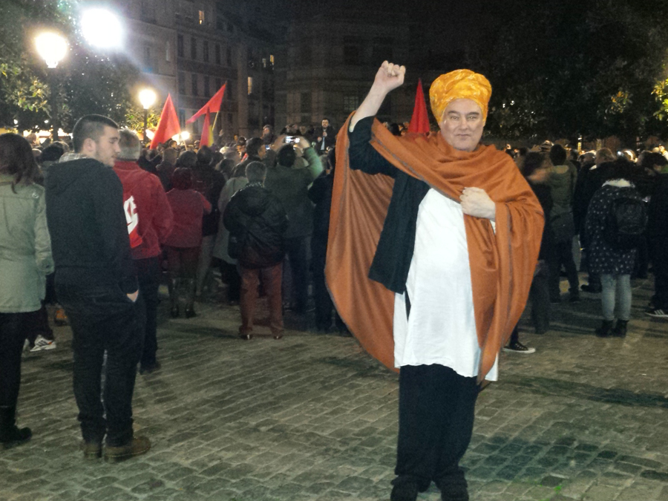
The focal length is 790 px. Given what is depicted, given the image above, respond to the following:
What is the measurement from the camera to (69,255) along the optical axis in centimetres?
459

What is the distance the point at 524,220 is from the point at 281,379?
11.2ft

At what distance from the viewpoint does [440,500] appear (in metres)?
4.27

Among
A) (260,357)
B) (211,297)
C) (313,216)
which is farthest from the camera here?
(211,297)

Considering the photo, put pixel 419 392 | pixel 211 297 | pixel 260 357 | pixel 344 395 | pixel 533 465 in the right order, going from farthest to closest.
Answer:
pixel 211 297 → pixel 260 357 → pixel 344 395 → pixel 533 465 → pixel 419 392

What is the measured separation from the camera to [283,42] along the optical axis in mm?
80024

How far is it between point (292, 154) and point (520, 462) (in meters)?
5.06

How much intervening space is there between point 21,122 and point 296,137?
25161 mm

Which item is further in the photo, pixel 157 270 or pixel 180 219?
pixel 180 219

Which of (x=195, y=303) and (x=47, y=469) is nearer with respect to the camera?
(x=47, y=469)

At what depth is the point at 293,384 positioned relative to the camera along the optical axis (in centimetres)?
655

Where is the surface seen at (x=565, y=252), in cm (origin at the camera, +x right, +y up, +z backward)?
(306, -3, -1043)

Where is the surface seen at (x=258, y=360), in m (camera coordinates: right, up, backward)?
(-0.70, -1.02, -7.39)

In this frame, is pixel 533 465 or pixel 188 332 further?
pixel 188 332

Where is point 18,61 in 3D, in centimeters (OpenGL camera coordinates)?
(-648, 387, -1635)

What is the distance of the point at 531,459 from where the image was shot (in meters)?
4.80

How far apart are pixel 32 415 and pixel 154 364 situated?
1.46 meters

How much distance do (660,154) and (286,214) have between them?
530 cm

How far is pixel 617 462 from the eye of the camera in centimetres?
475

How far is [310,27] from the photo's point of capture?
218 feet

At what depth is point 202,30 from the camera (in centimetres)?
7087

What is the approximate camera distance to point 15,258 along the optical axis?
4.98 metres

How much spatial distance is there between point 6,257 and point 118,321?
2.90ft
